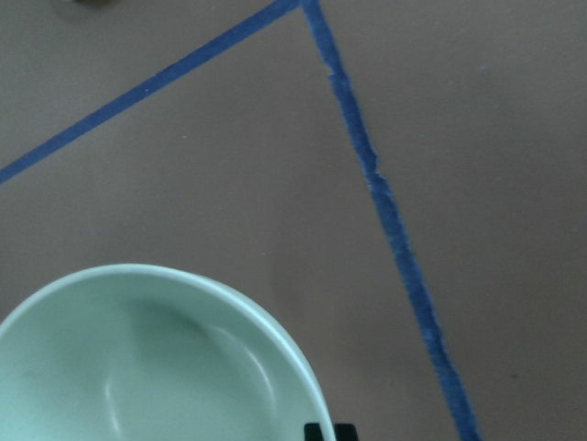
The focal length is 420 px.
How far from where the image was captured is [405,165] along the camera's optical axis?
20.6cm

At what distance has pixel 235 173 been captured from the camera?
24.1cm

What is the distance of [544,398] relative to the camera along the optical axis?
7.24 inches

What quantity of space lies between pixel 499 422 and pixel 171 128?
0.232 metres

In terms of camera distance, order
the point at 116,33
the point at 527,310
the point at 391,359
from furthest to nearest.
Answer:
1. the point at 116,33
2. the point at 391,359
3. the point at 527,310

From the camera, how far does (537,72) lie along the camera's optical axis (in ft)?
0.605

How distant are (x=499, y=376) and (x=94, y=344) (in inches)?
7.27

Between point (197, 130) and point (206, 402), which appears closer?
point (206, 402)

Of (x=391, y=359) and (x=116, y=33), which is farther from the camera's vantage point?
(x=116, y=33)

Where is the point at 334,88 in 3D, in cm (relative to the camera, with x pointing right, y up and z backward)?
(2.0, 6.7, -21.9)

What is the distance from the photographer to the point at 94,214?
0.281 metres

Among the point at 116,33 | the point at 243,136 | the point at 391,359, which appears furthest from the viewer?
the point at 116,33

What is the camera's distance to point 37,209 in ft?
0.989

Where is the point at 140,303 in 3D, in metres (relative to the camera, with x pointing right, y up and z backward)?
(-0.071, -0.039, -0.195)

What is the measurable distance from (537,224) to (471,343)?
0.199 ft

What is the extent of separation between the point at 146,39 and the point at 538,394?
0.285 metres

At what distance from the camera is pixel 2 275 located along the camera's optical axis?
1.035 ft

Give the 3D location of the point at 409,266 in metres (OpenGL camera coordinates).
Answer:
(0.056, -0.023, -0.205)

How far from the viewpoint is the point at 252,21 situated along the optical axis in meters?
0.236

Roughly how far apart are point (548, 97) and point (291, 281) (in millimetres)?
148

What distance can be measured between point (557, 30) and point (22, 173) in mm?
338

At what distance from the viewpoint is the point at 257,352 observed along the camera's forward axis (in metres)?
0.204
